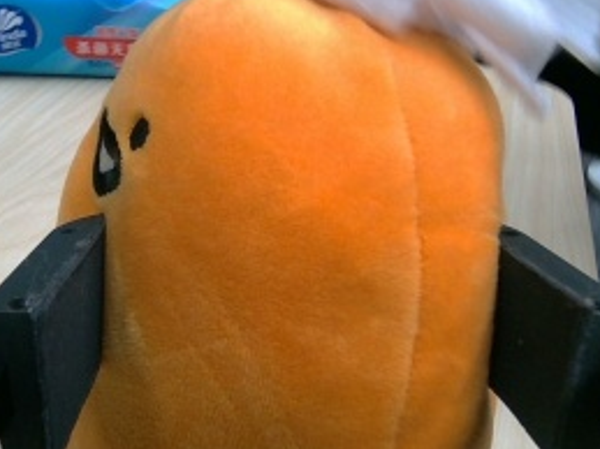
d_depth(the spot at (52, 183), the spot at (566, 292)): 0.16 meters.
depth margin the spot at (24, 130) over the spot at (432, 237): 0.18 meters.
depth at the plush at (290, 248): 0.06 meters.
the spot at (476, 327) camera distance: 0.07 meters.
